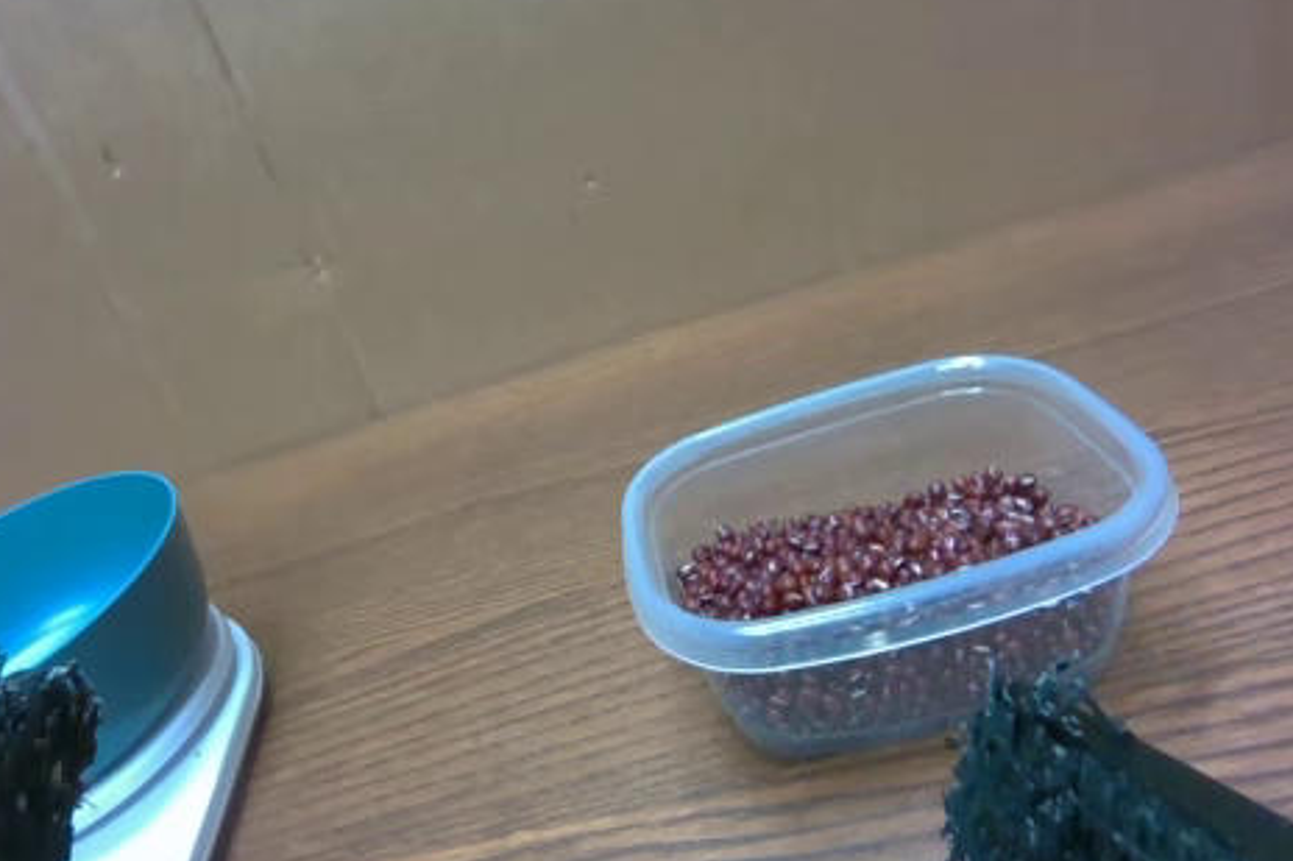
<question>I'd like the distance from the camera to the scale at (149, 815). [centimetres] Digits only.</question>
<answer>34.1</answer>
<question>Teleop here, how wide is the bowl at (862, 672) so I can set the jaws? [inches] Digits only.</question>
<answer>5.9</answer>
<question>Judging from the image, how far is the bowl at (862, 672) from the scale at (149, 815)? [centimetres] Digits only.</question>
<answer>26.6</answer>
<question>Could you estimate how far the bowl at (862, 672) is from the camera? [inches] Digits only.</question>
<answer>10.2</answer>
